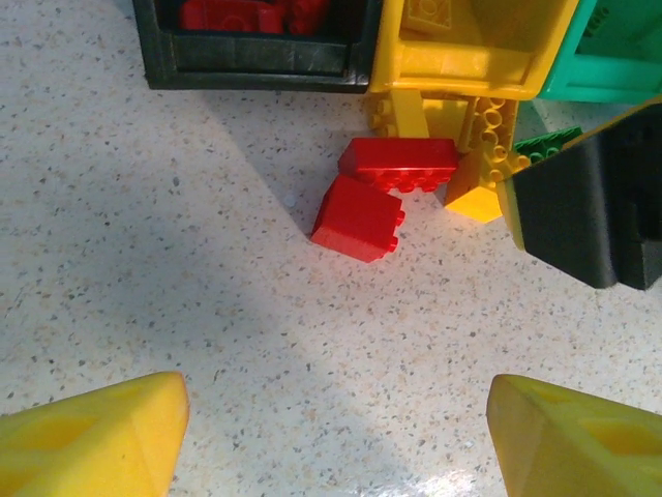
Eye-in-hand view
<question>Determine the displacement, expressed in the gripper frame, that brings the fingertips to the green bin at (610, 72). Report lengths in m.</question>
<answer>0.186 m to the right, then 0.056 m up, then 0.234 m forward.</answer>
<question>How far is the black bin at (260, 64) from the end effector fingertips? Report lengths in m.</question>
<answer>Roughly 0.181 m.</answer>
